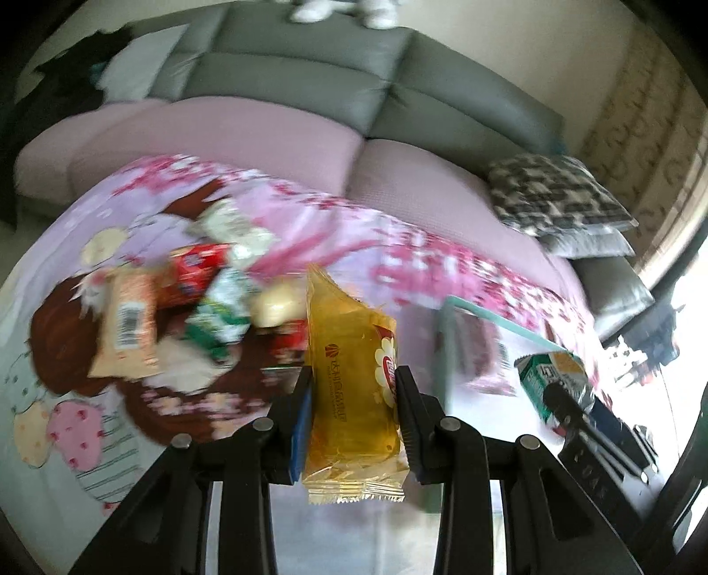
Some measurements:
- Identify the one closer to the camera: the point at (154, 138) or the point at (356, 321).
- The point at (356, 321)
- Identify the one closer to the camera: the point at (261, 175) or the point at (553, 156).
- The point at (261, 175)
- Identify the one closer to the camera: the point at (346, 175) or the point at (425, 257).
- The point at (425, 257)
- Give me the depth of the point at (418, 296).
- 0.320 m
- How far does the point at (154, 138) sit from the point at (261, 175)?
- 0.339 m
